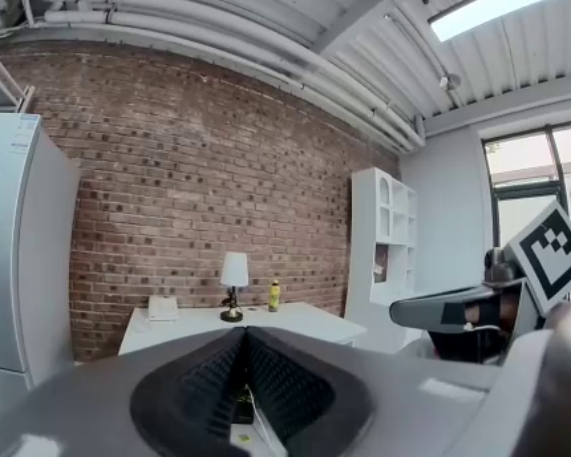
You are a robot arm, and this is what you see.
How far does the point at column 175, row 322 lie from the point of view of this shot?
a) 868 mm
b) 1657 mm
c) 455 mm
a

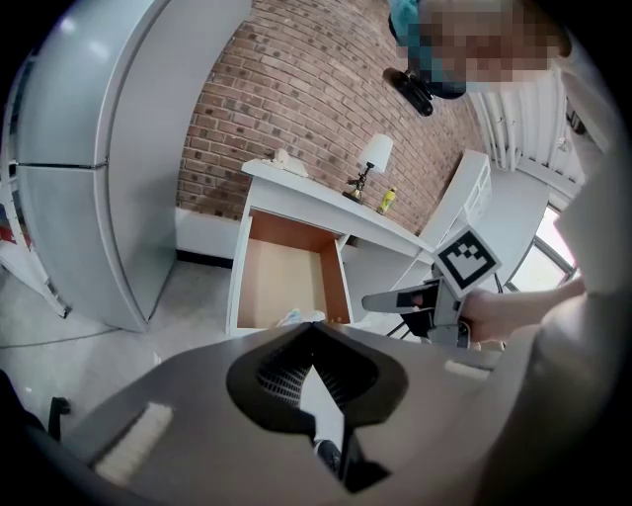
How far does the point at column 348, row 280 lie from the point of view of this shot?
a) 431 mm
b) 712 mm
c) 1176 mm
c

